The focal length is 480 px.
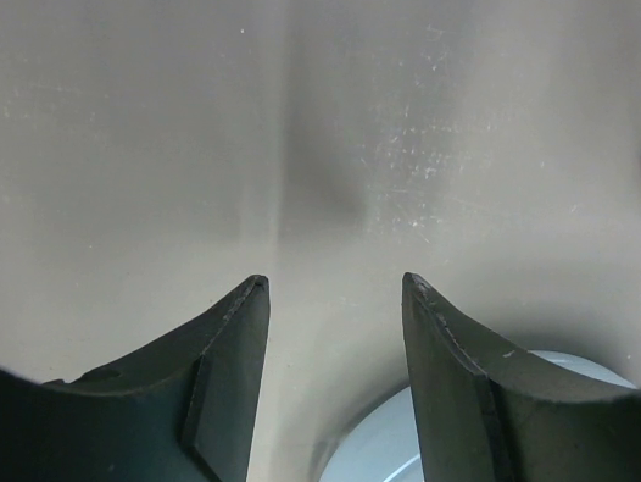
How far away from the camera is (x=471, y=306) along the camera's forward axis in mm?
196

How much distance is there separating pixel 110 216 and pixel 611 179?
0.176 m

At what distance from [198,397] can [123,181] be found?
0.093 m

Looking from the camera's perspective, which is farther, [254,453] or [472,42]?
[254,453]

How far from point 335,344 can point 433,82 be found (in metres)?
0.110

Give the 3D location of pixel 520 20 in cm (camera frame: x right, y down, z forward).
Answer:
(5.9, -6.5, 13.6)

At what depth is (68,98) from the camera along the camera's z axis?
0.435 ft

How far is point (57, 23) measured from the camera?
122mm

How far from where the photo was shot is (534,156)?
0.162 meters

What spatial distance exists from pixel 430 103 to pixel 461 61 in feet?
0.049

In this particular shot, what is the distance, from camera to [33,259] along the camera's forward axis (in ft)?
0.519

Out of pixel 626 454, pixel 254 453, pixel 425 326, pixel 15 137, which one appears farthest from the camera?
pixel 254 453

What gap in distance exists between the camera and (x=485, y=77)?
0.144 meters

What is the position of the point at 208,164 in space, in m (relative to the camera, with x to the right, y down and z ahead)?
(-0.035, -0.024, 0.148)

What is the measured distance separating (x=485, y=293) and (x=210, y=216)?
0.113 meters

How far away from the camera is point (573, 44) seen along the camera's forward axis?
0.466ft

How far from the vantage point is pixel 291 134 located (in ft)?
0.481

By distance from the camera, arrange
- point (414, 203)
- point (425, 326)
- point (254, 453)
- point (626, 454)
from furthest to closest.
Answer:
1. point (254, 453)
2. point (414, 203)
3. point (425, 326)
4. point (626, 454)

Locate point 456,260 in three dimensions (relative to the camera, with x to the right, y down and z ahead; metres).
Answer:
(0.052, 0.007, 0.182)

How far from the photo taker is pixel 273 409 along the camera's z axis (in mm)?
214

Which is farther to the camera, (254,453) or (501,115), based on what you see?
(254,453)

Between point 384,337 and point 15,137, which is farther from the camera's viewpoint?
point 384,337

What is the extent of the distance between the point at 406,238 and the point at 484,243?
3.1 cm
